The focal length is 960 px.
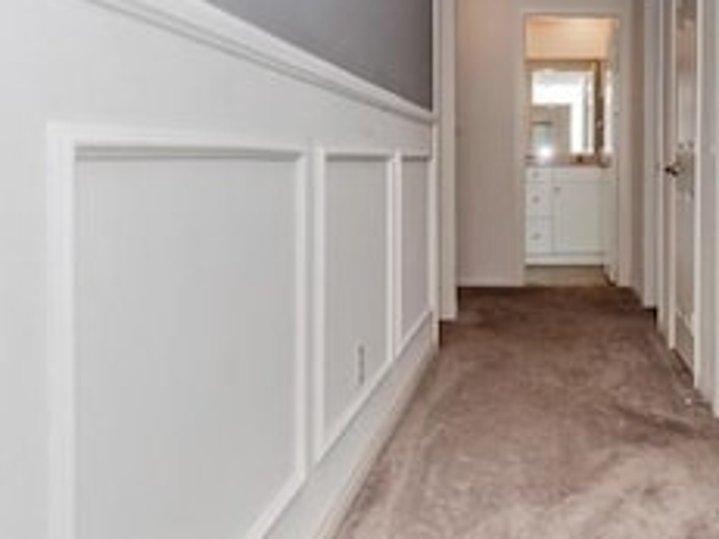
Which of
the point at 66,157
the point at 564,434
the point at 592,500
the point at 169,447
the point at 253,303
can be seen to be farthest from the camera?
the point at 564,434

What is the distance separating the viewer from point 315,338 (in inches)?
82.5

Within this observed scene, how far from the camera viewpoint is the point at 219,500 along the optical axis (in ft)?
5.05

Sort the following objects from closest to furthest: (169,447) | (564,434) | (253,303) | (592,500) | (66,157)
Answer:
(66,157), (169,447), (253,303), (592,500), (564,434)

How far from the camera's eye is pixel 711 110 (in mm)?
3173

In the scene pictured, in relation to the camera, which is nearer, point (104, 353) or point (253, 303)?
point (104, 353)

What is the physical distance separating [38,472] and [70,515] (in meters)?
0.08

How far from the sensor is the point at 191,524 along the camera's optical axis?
144cm

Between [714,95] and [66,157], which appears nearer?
[66,157]

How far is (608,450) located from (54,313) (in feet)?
6.88

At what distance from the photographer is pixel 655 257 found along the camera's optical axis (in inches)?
209

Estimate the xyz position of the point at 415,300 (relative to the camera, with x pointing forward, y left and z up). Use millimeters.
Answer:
(3672, -227, -110)

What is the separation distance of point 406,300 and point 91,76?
2395 mm

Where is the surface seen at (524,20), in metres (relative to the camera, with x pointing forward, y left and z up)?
(6.35, -1.13, 1.71)

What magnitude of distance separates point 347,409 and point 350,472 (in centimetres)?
16

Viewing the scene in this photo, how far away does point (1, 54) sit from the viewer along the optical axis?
94cm

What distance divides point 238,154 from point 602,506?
1357mm

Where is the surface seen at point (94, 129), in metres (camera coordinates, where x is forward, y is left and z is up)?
(1.11, 0.28, 0.16)

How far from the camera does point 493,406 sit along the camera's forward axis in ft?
11.1

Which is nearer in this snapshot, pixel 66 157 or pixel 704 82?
pixel 66 157

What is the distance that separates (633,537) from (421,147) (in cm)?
204

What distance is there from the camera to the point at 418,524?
2.30 metres

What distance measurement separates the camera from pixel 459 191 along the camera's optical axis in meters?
6.57
